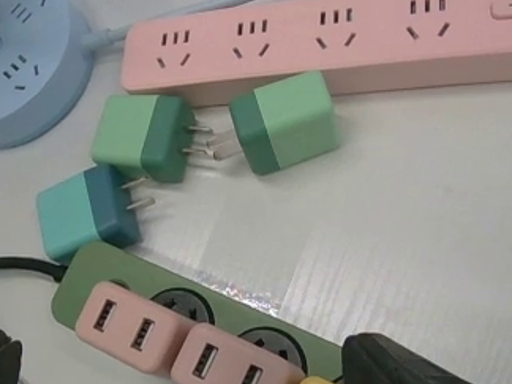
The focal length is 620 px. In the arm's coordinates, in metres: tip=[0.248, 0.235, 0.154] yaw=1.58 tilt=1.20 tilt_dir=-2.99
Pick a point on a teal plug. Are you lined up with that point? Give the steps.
Teal plug: pixel (86, 209)
Going straight down, the gripper lands at: (248, 380)
Error right in the image ≈ -0.094 m
Error up in the image ≈ 0.095 m
Image right, in the arm's axes = (cos(yaw), sin(yaw)) = (cos(1.58), sin(1.58)) = (-0.009, 1.000)
Image up, in the arm's axes = (-sin(yaw), cos(yaw)) = (-1.000, -0.009)
Move = error right × image right + error up × image up = -0.094 × (-0.009, 1.000) + 0.095 × (-1.000, -0.009) = (-0.094, -0.095) m
Goal = tip + move = (0.248, 0.235) + (-0.094, -0.095) = (0.154, 0.140) m
Distance to move = √((-0.094)² + (-0.095)²) = 0.134 m
Lined up (within 0.02 m)? 0.134 ≥ 0.02, so no
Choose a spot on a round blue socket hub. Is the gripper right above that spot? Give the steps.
Round blue socket hub: pixel (15, 78)
Going straight down, the gripper lands at: (248, 380)
Error right in the image ≈ -0.144 m
Error up in the image ≈ 0.181 m
Image right, in the arm's axes = (cos(yaw), sin(yaw)) = (cos(1.58), sin(1.58)) = (-0.009, 1.000)
Image up, in the arm's axes = (-sin(yaw), cos(yaw)) = (-1.000, -0.009)
Move = error right × image right + error up × image up = -0.144 × (-0.009, 1.000) + 0.181 × (-1.000, -0.009) = (-0.180, -0.146) m
Goal = tip + move = (0.248, 0.235) + (-0.180, -0.146) = (0.068, 0.089) m
Distance to move = √((-0.180)² + (-0.146)²) = 0.232 m
Lined up (within 0.02 m)? 0.232 ≥ 0.02, so no
